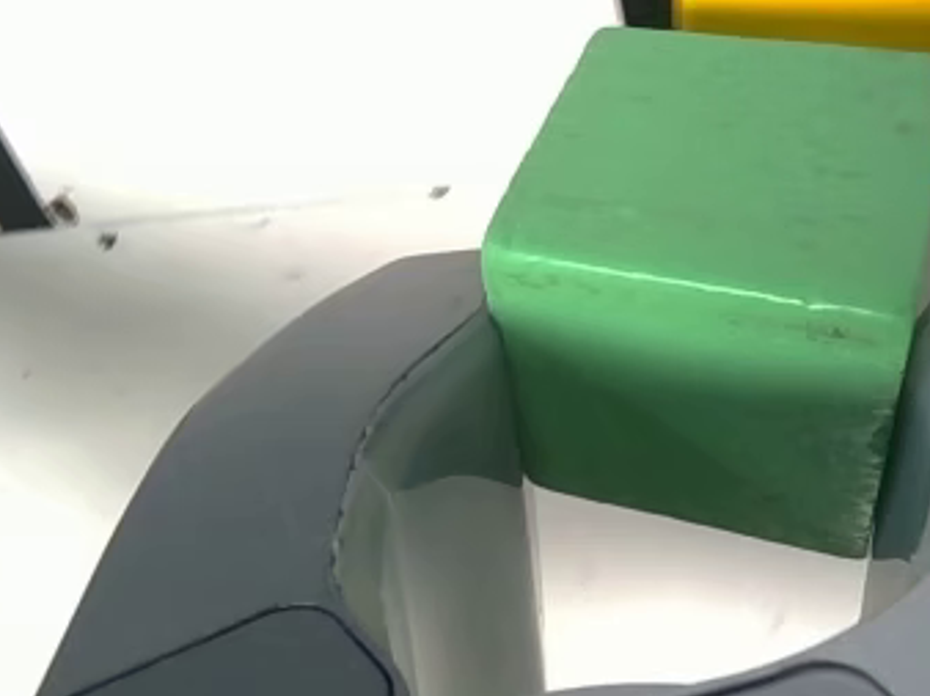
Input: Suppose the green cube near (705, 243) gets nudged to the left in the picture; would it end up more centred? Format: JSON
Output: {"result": "yes"}
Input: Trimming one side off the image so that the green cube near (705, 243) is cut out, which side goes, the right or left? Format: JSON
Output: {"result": "right"}
